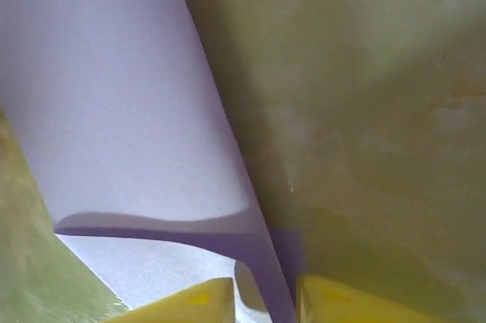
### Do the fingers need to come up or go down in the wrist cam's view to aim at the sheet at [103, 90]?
up

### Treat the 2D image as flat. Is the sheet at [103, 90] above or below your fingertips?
above

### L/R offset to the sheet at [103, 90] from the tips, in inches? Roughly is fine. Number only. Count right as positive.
-2

